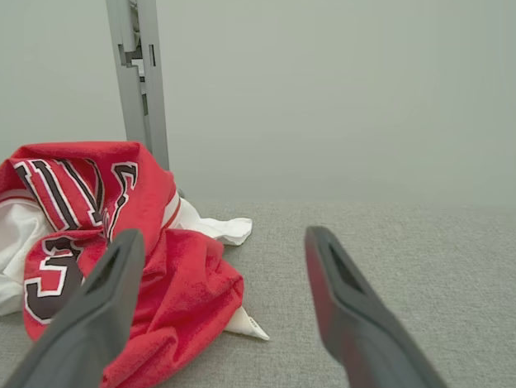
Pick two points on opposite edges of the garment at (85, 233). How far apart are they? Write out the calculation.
Actual span ≈ 14.0 cm
Opposite edges: (27, 331), (139, 144)
Apparent span = √((139 − 27)² + (331 − 144)²) = 218 px
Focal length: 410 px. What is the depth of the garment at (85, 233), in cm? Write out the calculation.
Distance from the camera = focal length × actual span / apparent span = 410 × 14.0 / 218 = 26.3 cm
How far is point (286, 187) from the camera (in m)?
0.783
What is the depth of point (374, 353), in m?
0.072
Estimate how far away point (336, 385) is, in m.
0.241
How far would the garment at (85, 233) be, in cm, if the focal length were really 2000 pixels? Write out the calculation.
Distance from the camera = focal length × actual span / apparent span = 2000 × 14.0 / 218 = 128.4 cm
